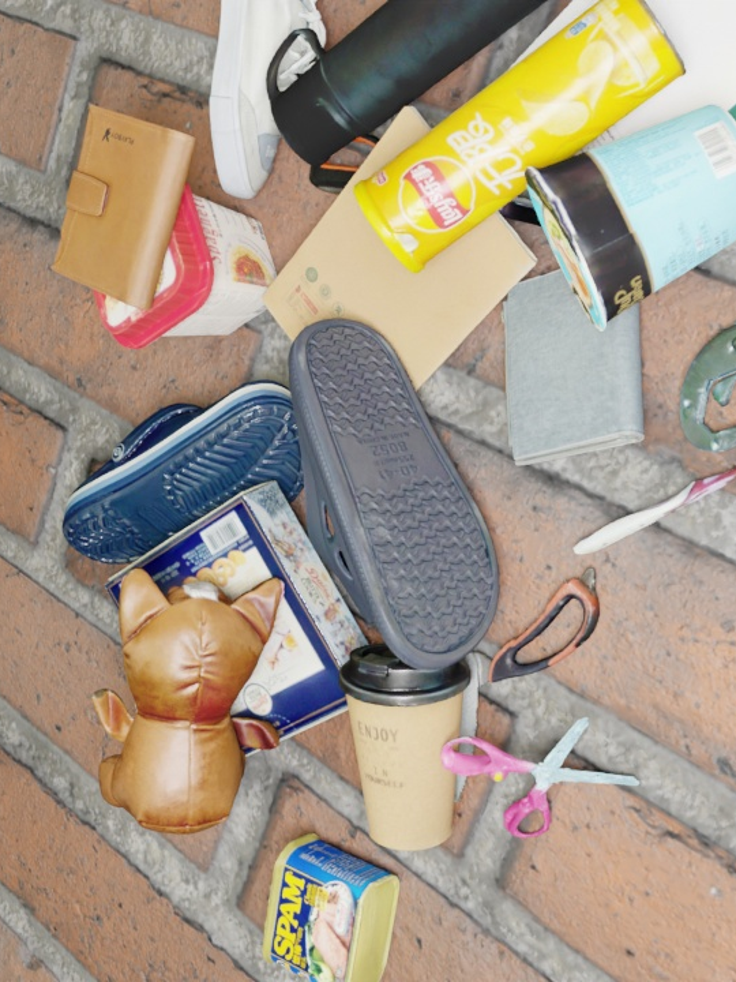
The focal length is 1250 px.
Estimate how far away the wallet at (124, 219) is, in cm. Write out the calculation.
Opposite edges: (143, 120), (99, 292)
Real size across the view: about 13.3 cm
Size in the image = sqrt((143 - 99)^2 + (292 - 120)^2) = 178 px
Depth = focal length * real size / size in the image = 1250 * 13.3 / 178 = 93.4 cm
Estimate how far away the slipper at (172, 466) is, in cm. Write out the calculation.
Opposite edges: (62, 522), (297, 430)
Real size across the view: about 20.7 cm
Size in the image = sqrt((297 - 62)^2 + (522 - 430)^2) = 252 px
Depth = focal length * real size / size in the image = 1250 * 20.7 / 252 = 102.7 cm
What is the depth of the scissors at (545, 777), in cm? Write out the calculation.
Opposite edges: (441, 751), (639, 784)
Real size across the view: about 13.6 cm
Size in the image = sqrt((639 - 441)^2 + (784 - 751)^2) = 201 px
Depth = focal length * real size / size in the image = 1250 * 13.6 / 201 = 84.6 cm
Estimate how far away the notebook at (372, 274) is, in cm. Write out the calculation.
Opposite edges: (428, 126), (265, 304)
Real size across the view: about 17.7 cm
Size in the image = sqrt((428 - 265)^2 + (304 - 126)^2) = 241 px
Depth = focal length * real size / size in the image = 1250 * 17.7 / 241 = 91.8 cm
